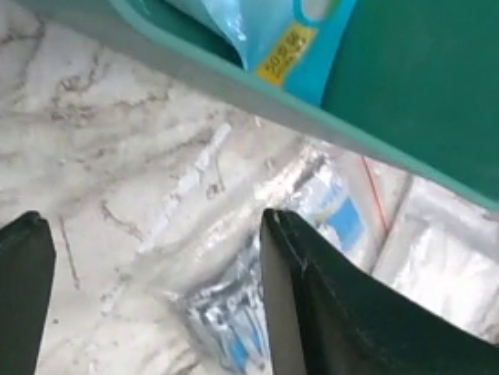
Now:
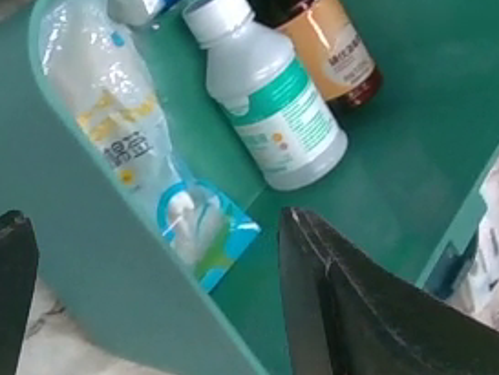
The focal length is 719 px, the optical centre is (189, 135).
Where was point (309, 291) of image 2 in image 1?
on the gripper
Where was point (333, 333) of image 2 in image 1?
on the gripper
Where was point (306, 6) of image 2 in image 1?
out of view
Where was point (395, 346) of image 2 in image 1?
on the gripper
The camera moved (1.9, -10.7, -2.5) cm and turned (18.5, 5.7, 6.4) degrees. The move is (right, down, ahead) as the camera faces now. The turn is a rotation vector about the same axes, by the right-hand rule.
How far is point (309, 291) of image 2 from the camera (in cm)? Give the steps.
Same point in image 1: it moves with the camera, so can't triangulate
Estimated depth ~ 11.4 cm
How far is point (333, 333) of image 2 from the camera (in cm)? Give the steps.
Same point in image 1: it moves with the camera, so can't triangulate
Estimated depth ~ 9.8 cm
